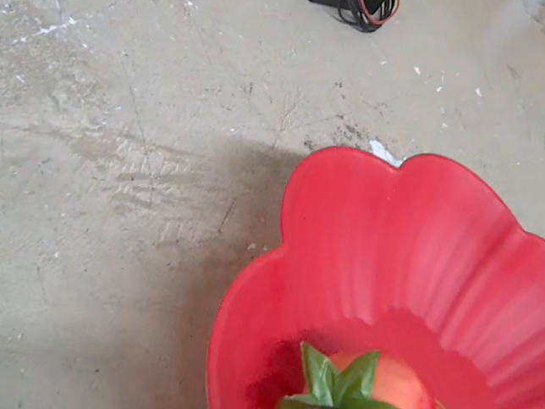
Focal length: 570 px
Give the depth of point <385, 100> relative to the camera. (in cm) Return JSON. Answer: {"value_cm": 39.1}
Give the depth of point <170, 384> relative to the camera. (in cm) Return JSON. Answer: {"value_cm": 21.4}
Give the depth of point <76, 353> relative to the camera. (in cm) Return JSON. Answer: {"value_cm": 20.2}
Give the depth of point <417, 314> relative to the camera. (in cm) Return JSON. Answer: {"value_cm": 29.7}
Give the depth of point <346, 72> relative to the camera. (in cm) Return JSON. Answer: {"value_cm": 38.3}
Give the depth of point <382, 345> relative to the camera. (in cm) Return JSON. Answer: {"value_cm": 27.4}
